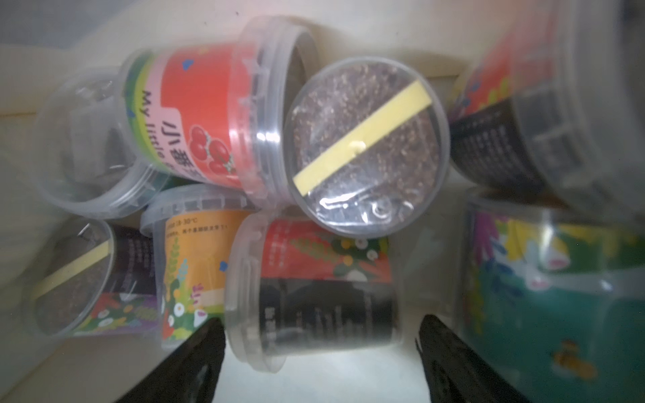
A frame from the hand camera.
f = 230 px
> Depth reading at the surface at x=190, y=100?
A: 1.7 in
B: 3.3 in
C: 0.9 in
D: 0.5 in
B
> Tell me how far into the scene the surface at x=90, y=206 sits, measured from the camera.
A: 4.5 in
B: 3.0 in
A
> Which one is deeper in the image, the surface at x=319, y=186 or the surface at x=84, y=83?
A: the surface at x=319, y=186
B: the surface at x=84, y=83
B
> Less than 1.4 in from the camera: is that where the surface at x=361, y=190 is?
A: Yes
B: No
B
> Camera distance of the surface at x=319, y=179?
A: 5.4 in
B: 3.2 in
B
